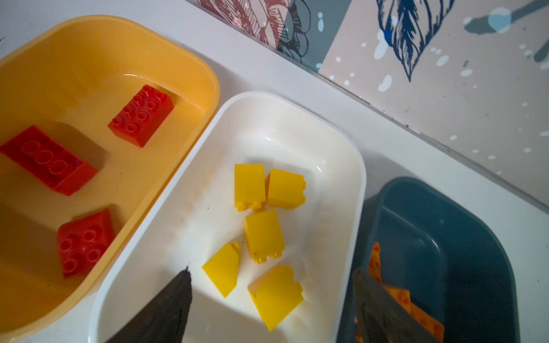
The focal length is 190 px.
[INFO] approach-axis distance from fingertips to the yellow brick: 4.4 cm
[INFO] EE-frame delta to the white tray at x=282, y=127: 0.9 cm to the right; 2.6 cm up; 16.8 cm forward
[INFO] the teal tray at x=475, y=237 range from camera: 22.4 cm
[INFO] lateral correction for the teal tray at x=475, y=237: 23.4 cm to the right
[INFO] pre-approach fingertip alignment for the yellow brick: 0.3 cm to the right; 8.5 cm down
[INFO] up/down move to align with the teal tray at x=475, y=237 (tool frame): 7.8 cm down
